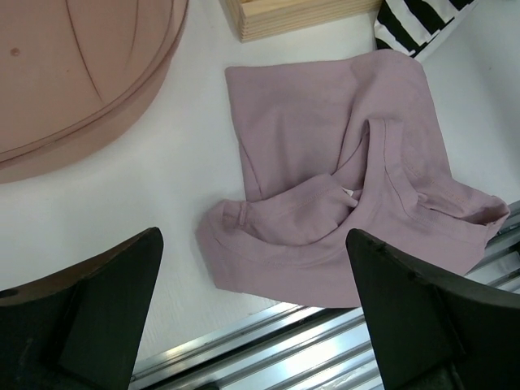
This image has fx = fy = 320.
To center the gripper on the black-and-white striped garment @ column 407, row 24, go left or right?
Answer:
right
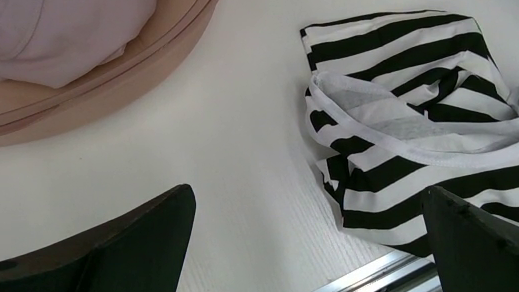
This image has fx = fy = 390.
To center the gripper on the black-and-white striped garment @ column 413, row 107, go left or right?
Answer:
right
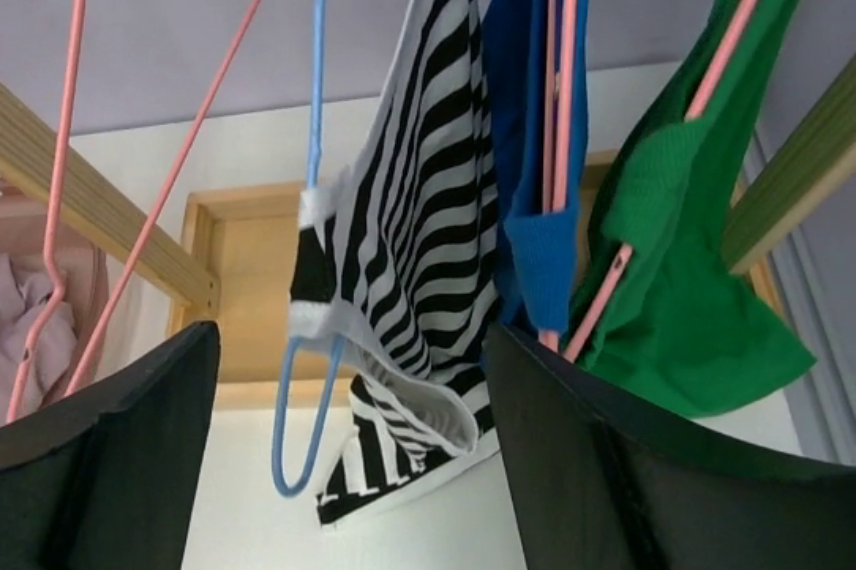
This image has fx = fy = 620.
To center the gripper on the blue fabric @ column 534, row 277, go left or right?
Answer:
right
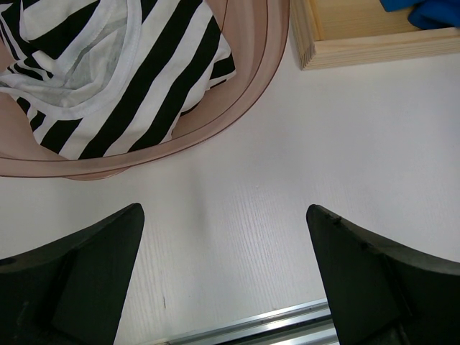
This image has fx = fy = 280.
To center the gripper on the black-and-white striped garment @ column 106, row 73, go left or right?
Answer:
left
